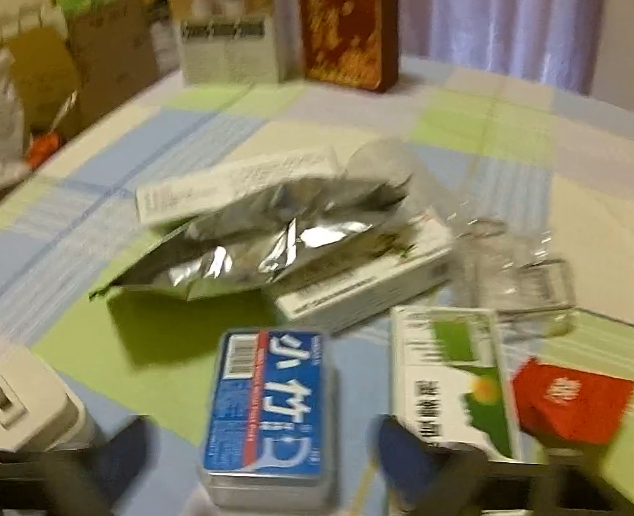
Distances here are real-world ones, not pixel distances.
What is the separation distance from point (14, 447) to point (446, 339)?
0.666ft

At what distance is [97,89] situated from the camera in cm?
108.2

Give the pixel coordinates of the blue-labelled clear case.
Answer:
[268,421]

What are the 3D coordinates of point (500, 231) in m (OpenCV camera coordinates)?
(0.113, -0.018, 0.273)

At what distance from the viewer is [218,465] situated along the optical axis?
0.17 metres

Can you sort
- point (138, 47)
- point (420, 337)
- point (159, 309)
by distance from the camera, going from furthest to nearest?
point (138, 47) → point (159, 309) → point (420, 337)

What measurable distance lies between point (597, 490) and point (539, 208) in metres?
0.33

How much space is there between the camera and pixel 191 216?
260 millimetres

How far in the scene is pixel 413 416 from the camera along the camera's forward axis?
18.6 cm

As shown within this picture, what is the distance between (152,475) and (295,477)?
7.6 centimetres

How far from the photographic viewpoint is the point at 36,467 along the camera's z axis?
72mm

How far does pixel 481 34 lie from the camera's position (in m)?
1.30

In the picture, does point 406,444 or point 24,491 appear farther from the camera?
point 406,444

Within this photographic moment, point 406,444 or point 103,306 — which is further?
point 103,306

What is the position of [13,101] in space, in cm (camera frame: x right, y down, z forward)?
(-73.2, -41.7, 94.1)

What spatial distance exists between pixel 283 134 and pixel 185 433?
0.32m

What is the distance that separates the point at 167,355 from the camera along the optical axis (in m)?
0.25

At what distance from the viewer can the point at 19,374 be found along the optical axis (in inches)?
7.19
